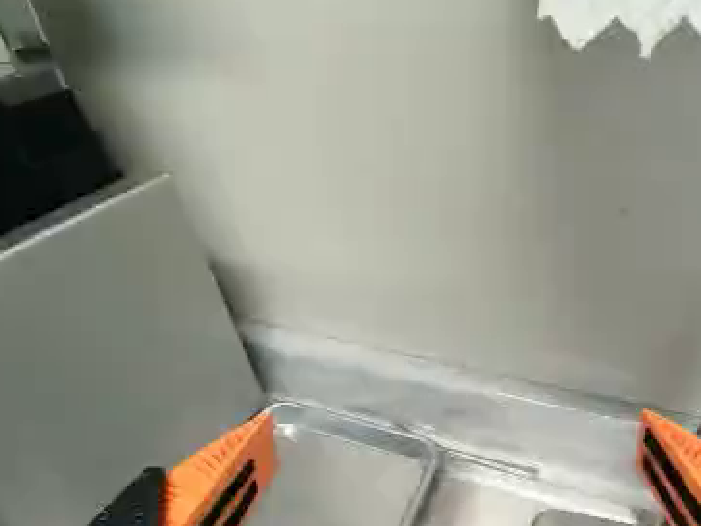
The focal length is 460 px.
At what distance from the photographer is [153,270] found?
445 mm

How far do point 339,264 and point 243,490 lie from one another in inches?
14.00

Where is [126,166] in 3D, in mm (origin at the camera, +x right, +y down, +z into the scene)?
(-238, -101, 588)

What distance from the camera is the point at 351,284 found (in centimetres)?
51.4

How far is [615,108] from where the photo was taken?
302 mm

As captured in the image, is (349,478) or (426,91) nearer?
(426,91)

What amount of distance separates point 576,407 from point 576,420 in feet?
0.048

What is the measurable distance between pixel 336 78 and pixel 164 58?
0.174 meters

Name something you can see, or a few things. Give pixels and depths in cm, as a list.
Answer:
- metal tray (324, 501): 49.1 cm

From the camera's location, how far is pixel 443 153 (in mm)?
385

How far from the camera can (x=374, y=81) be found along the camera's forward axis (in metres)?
0.387

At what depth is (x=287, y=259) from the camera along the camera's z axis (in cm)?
54.1

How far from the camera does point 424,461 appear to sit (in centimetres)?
49.3

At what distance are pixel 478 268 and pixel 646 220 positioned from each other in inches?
5.94

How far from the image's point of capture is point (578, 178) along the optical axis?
33.6 cm

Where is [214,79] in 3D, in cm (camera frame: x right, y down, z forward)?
(-11.4, -15.9, 46.6)

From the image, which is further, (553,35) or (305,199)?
(305,199)
